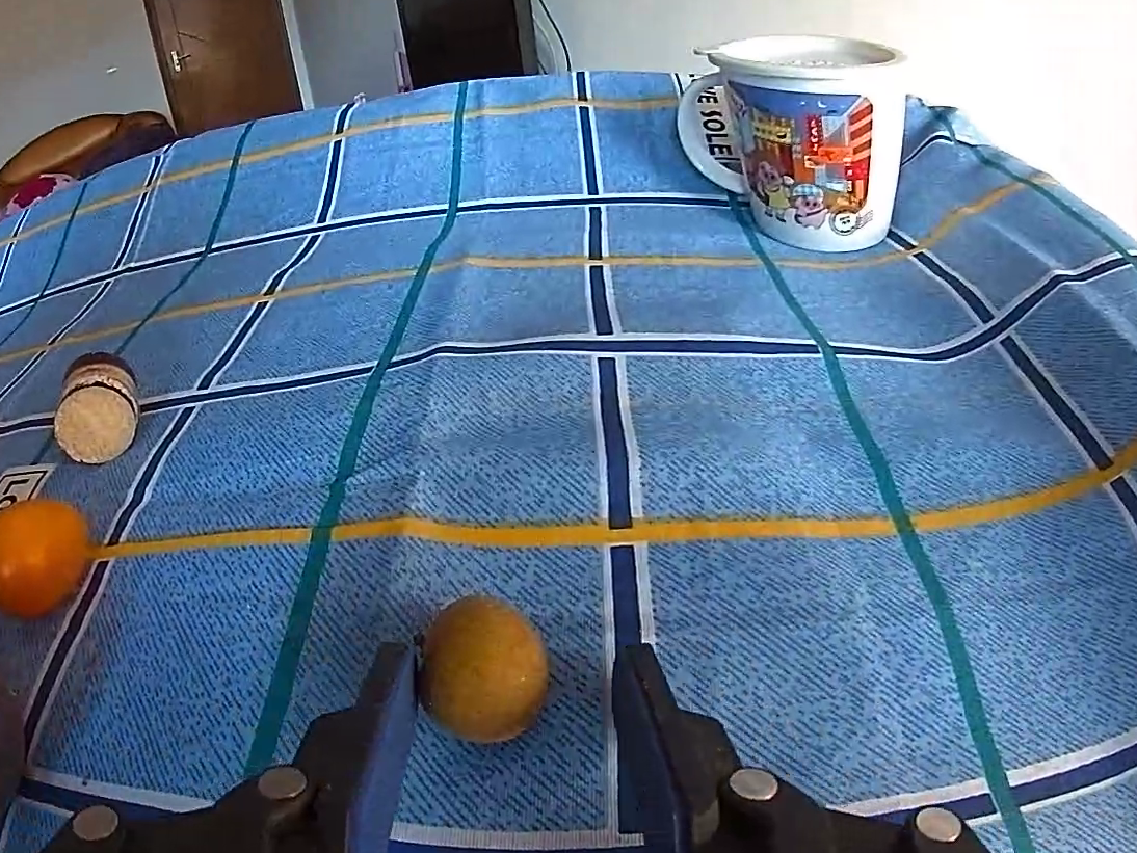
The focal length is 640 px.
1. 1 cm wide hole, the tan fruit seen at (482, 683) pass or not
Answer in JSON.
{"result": false}
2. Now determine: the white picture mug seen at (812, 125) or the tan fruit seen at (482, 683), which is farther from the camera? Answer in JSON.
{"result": "white picture mug"}
